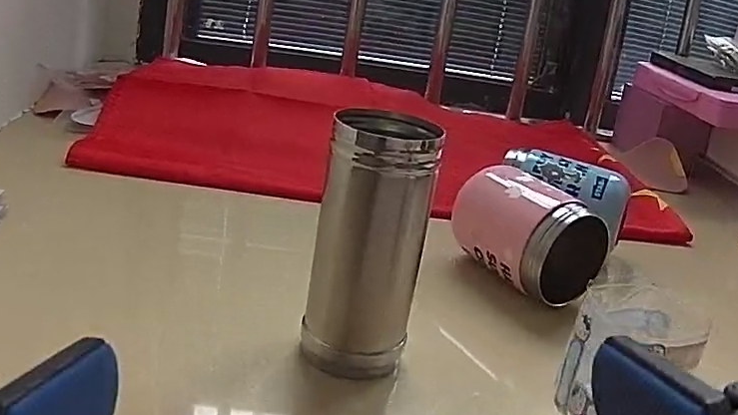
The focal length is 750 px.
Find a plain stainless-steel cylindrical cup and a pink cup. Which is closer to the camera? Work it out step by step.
Plain stainless-steel cylindrical cup: at (373, 216), depth ≈ 41.7 cm
Pink cup: at (512, 220), depth ≈ 56.5 cm
Compare the depths: 41.7 < 56.5
Answer: plain stainless-steel cylindrical cup
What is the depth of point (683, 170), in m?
1.024
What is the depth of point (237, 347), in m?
0.452
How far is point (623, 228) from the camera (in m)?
0.746
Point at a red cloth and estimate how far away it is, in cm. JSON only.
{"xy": [174, 122], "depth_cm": 81.1}
